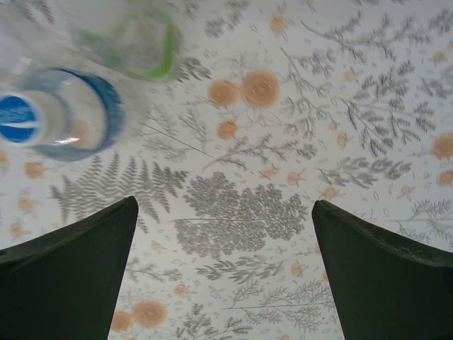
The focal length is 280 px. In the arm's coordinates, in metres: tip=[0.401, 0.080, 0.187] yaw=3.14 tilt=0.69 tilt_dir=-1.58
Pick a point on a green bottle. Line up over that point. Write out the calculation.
Green bottle: at (135, 36)
Spot straight below the gripper: (226, 159)
Offset right in the image ≈ -0.093 m
Offset up in the image ≈ 0.129 m
Image right, in the arm's axes = (cos(yaw), sin(yaw)) = (cos(3.14), sin(3.14)) = (-1.000, 0.002)
Image up, in the arm's axes = (-sin(yaw), cos(yaw)) = (-0.002, -1.000)
Move = offset right × image right + offset up × image up = -0.093 × (-1.000, 0.002) + 0.129 × (-0.002, -1.000) = (0.093, -0.129) m
Goal = tip + move = (0.401, 0.080) + (0.093, -0.129) = (0.494, -0.049) m
Length of the move = √(0.093² + (-0.129)²) = 0.159 m
Already lined up (within 0.02 m)? 0.159 ≥ 0.02, so no
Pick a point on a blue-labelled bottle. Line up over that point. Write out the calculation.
Blue-labelled bottle: at (64, 117)
Spot straight below the gripper: (226, 159)
Offset right in the image ≈ -0.093 m
Offset up in the image ≈ 0.047 m
Image right, in the arm's axes = (cos(yaw), sin(yaw)) = (cos(3.14), sin(3.14)) = (-1.000, 0.002)
Image up, in the arm's axes = (-sin(yaw), cos(yaw)) = (-0.002, -1.000)
Move = offset right × image right + offset up × image up = -0.093 × (-1.000, 0.002) + 0.047 × (-0.002, -1.000) = (0.093, -0.047) m
Goal = tip + move = (0.401, 0.080) + (0.093, -0.047) = (0.494, 0.033) m
Length of the move = √(0.093² + (-0.047)²) = 0.104 m
Already lined up (within 0.02 m)? 0.104 ≥ 0.02, so no
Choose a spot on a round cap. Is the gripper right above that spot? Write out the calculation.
Round cap: at (18, 119)
Spot straight below the gripper: (226, 159)
Offset right in the image ≈ -0.109 m
Offset up in the image ≈ 0.046 m
Image right, in the arm's axes = (cos(yaw), sin(yaw)) = (cos(3.14), sin(3.14)) = (-1.000, 0.002)
Image up, in the arm's axes = (-sin(yaw), cos(yaw)) = (-0.002, -1.000)
Move = offset right × image right + offset up × image up = -0.109 × (-1.000, 0.002) + 0.046 × (-0.002, -1.000) = (0.109, -0.046) m
Goal = tip + move = (0.401, 0.080) + (0.109, -0.046) = (0.510, 0.034) m
Length of the move = √(0.109² + (-0.046)²) = 0.118 m
Lined up (within 0.02 m)? 0.118 ≥ 0.02, so no
